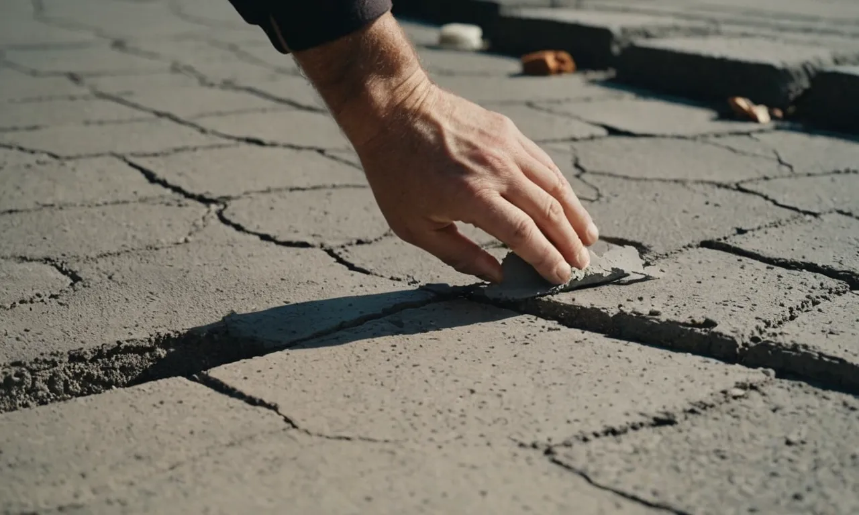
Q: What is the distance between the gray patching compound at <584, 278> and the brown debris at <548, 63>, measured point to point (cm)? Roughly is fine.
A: The estimated distance from the brown debris at <548, 63> to the gray patching compound at <584, 278> is 76 cm.
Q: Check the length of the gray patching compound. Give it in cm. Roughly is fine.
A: Judging from the image, the gray patching compound is about 9 cm long.
